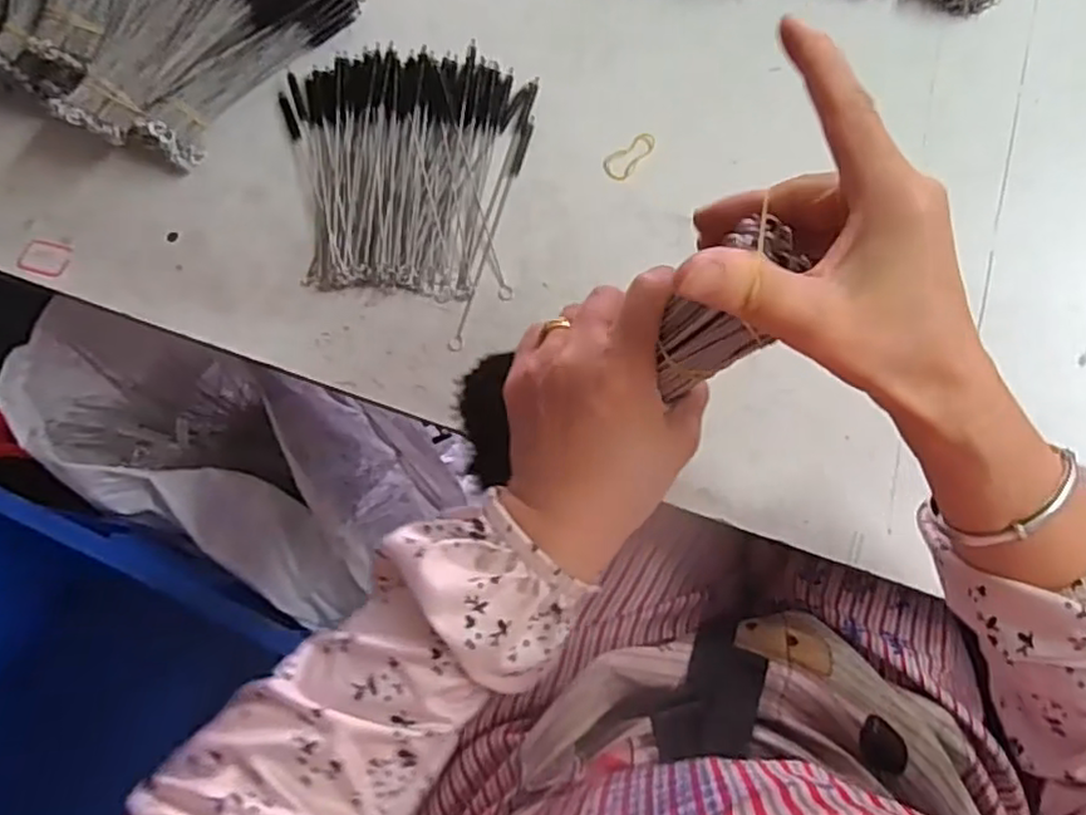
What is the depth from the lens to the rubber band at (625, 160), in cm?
58.0
